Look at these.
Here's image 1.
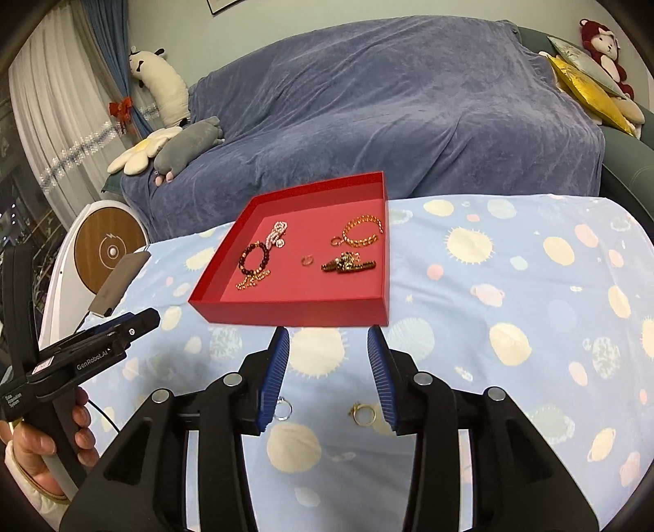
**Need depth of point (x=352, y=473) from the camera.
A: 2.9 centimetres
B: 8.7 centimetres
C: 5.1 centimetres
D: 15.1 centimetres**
D

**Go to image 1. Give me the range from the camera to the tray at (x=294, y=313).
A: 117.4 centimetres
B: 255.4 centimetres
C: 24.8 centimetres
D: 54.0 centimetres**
C

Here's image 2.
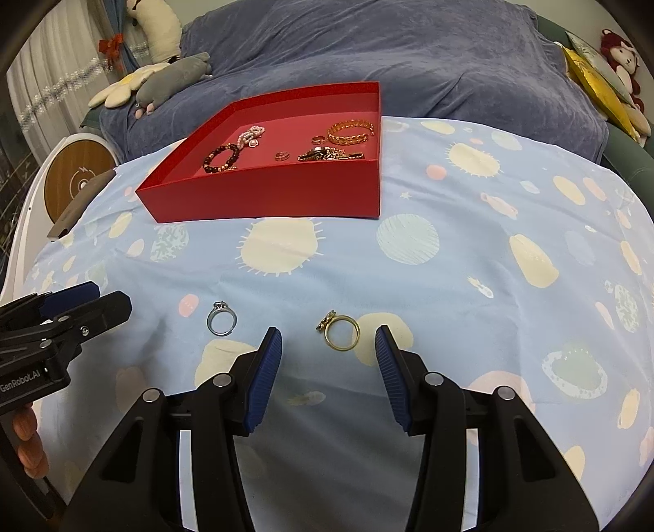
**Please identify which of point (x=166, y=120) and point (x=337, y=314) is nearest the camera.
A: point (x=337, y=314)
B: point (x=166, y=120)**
A

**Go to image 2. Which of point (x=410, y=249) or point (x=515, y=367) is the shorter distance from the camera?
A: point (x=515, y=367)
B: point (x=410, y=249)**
A

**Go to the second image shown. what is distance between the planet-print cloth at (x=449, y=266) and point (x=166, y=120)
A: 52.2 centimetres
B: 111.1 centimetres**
B

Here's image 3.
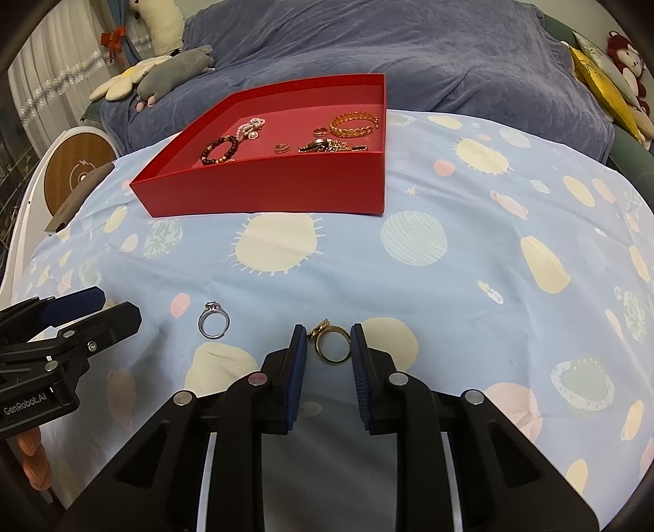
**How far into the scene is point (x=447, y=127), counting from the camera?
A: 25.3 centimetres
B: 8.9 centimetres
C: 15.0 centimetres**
A

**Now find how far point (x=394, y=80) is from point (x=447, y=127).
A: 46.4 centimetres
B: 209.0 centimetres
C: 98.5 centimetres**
A

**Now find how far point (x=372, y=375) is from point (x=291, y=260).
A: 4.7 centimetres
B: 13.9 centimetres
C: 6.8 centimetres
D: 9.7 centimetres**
D

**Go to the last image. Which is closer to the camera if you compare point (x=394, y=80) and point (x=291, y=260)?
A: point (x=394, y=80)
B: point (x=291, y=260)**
B

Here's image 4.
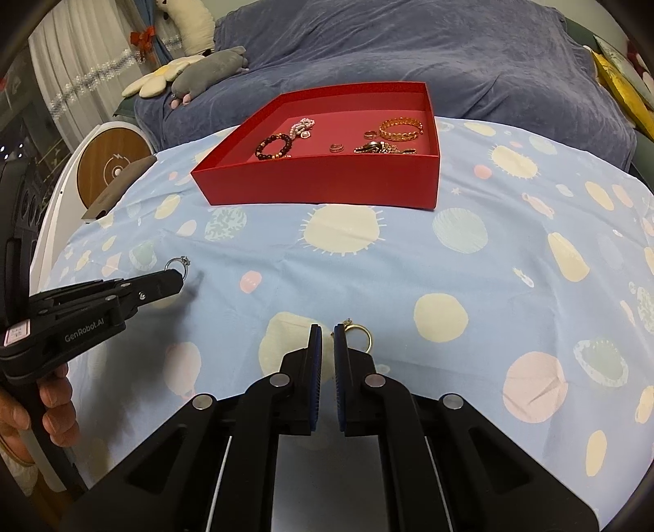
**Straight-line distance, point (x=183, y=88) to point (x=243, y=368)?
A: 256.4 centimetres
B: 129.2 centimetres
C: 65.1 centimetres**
B

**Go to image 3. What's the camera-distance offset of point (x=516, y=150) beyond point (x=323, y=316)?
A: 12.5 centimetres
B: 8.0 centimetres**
B

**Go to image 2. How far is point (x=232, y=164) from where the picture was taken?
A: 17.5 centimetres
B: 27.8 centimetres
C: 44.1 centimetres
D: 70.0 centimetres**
B

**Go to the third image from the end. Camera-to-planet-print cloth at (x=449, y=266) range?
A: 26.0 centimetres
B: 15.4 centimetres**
B

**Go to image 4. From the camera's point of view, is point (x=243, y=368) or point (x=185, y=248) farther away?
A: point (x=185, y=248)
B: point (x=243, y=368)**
A

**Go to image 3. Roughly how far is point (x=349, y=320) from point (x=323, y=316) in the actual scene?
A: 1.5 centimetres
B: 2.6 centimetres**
A

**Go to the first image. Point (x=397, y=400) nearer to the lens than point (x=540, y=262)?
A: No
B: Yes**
B

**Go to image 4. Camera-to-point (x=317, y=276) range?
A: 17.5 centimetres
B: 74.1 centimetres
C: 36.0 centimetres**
A

